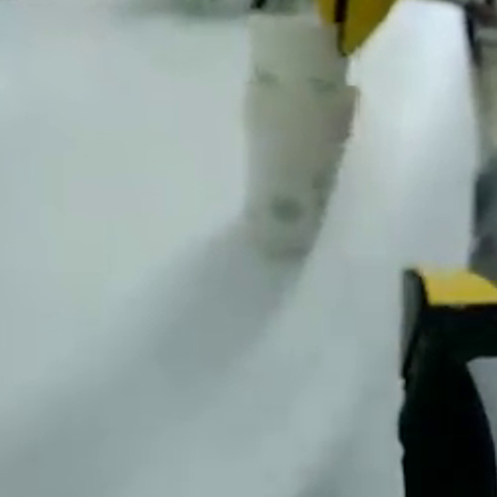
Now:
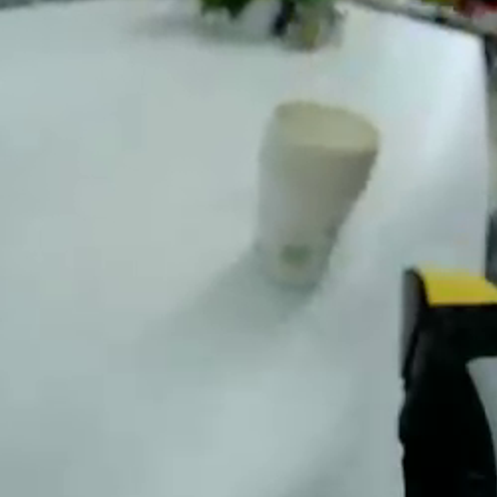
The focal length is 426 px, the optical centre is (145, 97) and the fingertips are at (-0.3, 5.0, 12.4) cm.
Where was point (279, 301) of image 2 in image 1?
[269, 272]
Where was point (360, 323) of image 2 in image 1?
[353, 294]
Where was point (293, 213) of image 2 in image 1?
[278, 169]
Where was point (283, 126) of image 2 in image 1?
[262, 85]
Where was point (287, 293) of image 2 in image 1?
[277, 262]
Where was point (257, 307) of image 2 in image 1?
[247, 281]
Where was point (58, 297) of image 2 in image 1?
[50, 279]
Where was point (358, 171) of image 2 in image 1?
[341, 120]
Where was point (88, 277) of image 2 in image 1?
[79, 256]
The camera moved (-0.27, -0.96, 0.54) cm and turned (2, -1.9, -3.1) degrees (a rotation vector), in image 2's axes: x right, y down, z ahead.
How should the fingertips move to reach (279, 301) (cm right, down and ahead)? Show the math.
In image 1: (269, 272)
Lens distortion: too large to triangulate
Estimated depth ≈ 24.5 cm
Right of the camera ≈ 8.7 cm
Down from the camera ≈ 13.3 cm
From the fingertips = (right, down, depth) - fingertips = (8.7, 13.3, 24.5) - (-0.3, 5.0, 12.4) = (9.0, 8.3, 12.1) cm
Between the fingers? no
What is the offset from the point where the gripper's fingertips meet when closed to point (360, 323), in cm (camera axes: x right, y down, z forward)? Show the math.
In image 1: (353, 294)
Lens distortion: too large to triangulate
Estimated depth ≈ 22.2 cm
Right of the camera ≈ 14.0 cm
Down from the camera ≈ 14.6 cm
From the fingertips = (right, down, depth) - fingertips = (14.0, 14.6, 22.2) - (-0.3, 5.0, 12.4) = (14.3, 9.6, 9.8) cm
Between the fingers? no
